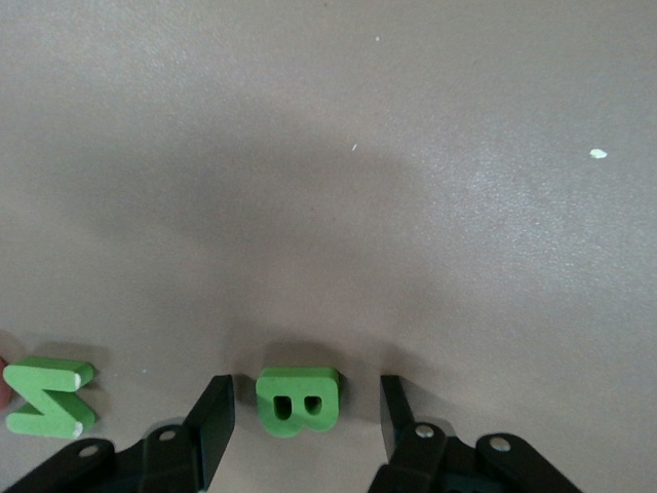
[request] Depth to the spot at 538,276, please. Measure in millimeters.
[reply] ~139 mm
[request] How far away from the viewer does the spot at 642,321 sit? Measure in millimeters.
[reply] ~138 mm
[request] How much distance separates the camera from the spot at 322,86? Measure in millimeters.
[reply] ~135 mm
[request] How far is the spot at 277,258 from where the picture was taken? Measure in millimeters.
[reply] ~145 mm
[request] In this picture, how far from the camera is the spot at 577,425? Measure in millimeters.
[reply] ~145 mm
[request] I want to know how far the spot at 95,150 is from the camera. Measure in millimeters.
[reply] ~145 mm
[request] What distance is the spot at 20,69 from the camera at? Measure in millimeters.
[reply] ~143 mm
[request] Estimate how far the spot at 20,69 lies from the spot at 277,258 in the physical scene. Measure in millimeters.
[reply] ~116 mm
